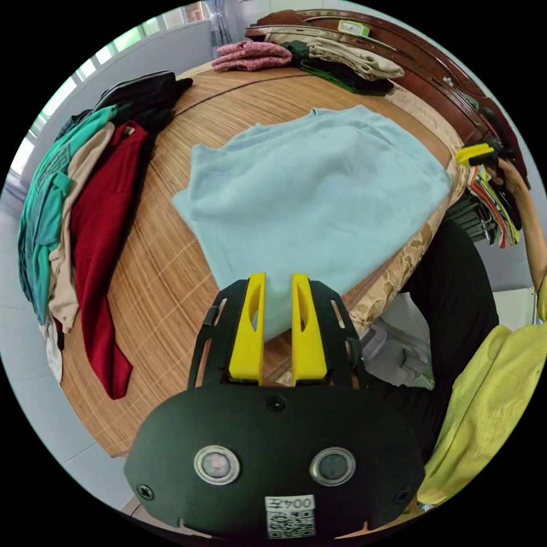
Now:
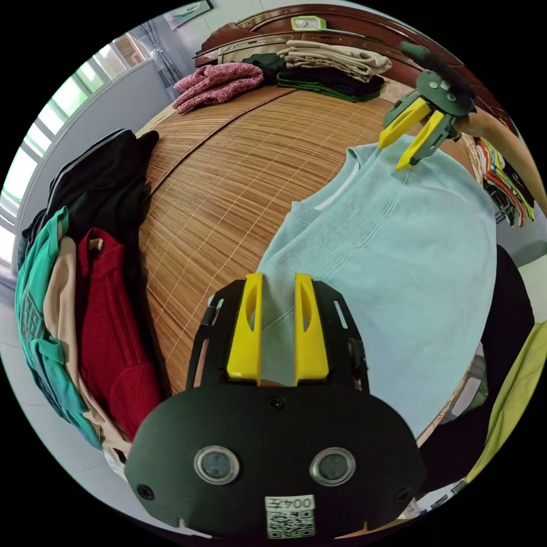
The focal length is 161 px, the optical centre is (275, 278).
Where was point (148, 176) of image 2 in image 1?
[176, 106]
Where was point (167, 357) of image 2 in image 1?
[143, 200]
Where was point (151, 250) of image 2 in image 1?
[162, 144]
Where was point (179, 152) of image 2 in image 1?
[203, 96]
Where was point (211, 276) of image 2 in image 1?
hidden
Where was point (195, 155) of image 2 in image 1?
[214, 99]
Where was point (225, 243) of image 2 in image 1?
[211, 141]
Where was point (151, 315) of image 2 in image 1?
[145, 177]
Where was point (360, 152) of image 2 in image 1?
[321, 112]
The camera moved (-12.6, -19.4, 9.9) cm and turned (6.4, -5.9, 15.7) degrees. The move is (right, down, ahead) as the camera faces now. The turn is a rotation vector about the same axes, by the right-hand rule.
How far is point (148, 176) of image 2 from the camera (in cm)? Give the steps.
Same point in image 1: (176, 106)
Lens distortion: too large to triangulate
Depth by eye ≈ 32.5 cm
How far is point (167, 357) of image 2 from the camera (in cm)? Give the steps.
Same point in image 1: (143, 200)
Lens distortion: too large to triangulate
Depth by eye ≈ 21.4 cm
